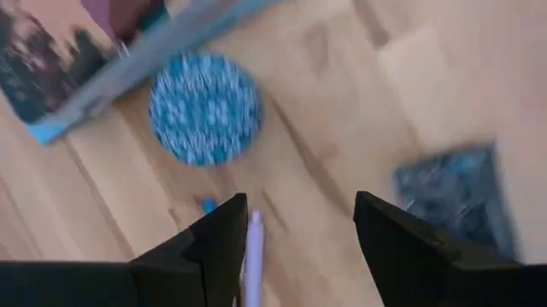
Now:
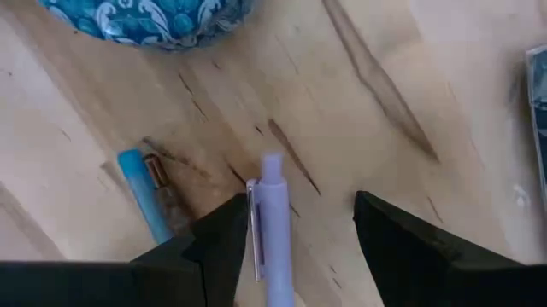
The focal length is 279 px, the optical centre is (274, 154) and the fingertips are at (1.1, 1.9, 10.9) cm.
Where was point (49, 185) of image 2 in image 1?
[138, 218]
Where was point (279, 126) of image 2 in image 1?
[266, 194]
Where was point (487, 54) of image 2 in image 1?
[377, 163]
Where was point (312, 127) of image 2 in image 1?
[284, 194]
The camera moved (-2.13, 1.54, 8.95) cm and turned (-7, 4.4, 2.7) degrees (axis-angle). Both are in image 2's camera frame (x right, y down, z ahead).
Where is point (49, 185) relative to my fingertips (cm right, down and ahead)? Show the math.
In image 1: (138, 218)
Lens distortion: small
With the camera's turn undone = (138, 218) rotated by (7, -4.4, -2.7) degrees = (116, 192)
Disparity in x = 116 - 49 = 67 px
Pixels from centre = 116 - 274 = -158 px
Depth = (focal length · move right - pixels from centre · move ahead) / disparity = (279 · (-2.13) - (-158) · 8.95) / 67 = (-594.27 - (-1414.1)) / 67 = 819.83 / 67 = 12.2 cm
Right of the camera ≈ -10.0 cm
Down from the camera ≈ 1.4 cm
From the fingertips = (right, down, depth) - fingertips = (-10.0, 1.4, 12.2) - (1.1, 1.9, 10.9) = (-11.1, -0.5, 1.3) cm
Between the fingers? no
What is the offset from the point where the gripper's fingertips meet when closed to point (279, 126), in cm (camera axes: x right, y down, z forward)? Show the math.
In image 1: (266, 194)
Lens distortion: small
With the camera's turn undone = (266, 194) rotated by (7, -4.4, -2.7) degrees = (246, 161)
Disparity in y = 161 - 126 = 35 px
Pixels from centre = 161 - 154 = 7 px
Depth = (focal length · move down - pixels from centre · move ahead) / disparity = (279 · 1.54 - 7 · 8.95) / 35 = (429.66 - 62.65) / 35 = 367.01 / 35 = 10.5 cm
Right of the camera = (x - centre x) · depth / focal length = (279 - 274) · 10.5 / 279 = 0.2 cm
Down from the camera = (y - centre y) · depth / focal length = (126 - 154) · 10.5 / 279 = -1.1 cm
From the fingertips = (right, down, depth) - fingertips = (0.2, -1.1, 10.5) - (1.1, 1.9, 10.9) = (-0.9, -3.0, -0.4) cm
Between the fingers? no
